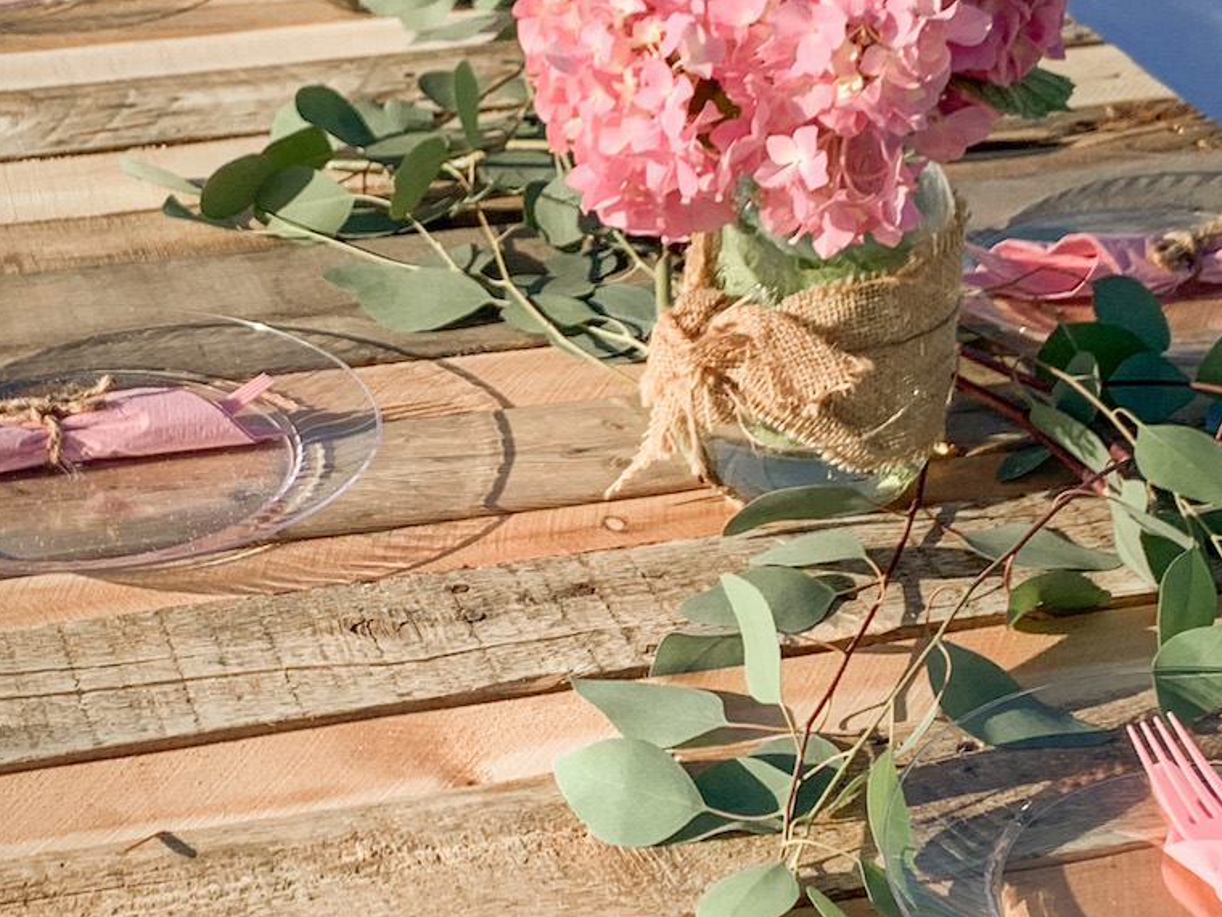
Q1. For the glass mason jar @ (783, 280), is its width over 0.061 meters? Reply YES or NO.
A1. YES

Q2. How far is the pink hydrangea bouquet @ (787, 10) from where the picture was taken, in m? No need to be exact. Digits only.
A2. 1.3

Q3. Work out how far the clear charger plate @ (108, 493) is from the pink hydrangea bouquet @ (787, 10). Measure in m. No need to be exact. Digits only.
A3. 0.4

